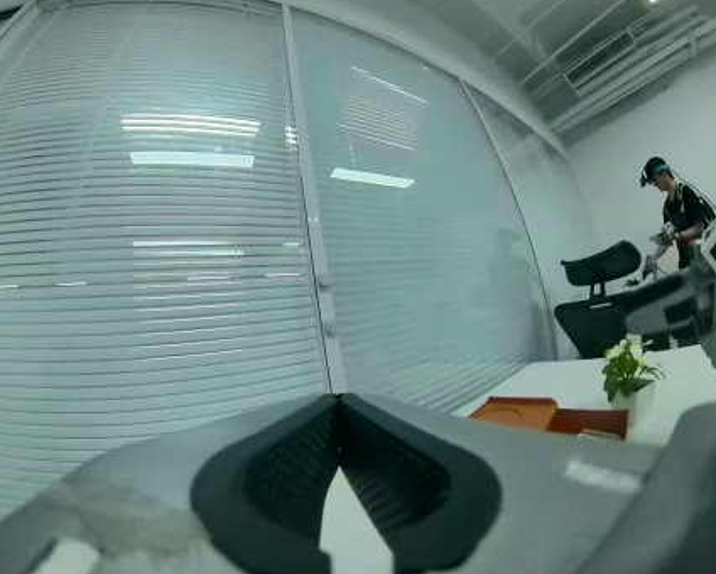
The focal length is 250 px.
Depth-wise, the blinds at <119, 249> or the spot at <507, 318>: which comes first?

The blinds at <119, 249>

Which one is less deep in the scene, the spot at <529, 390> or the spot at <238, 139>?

The spot at <238, 139>

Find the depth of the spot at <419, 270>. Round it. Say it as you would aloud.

Sixty-nine centimetres

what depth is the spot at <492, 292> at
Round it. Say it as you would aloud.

Eighty-four centimetres

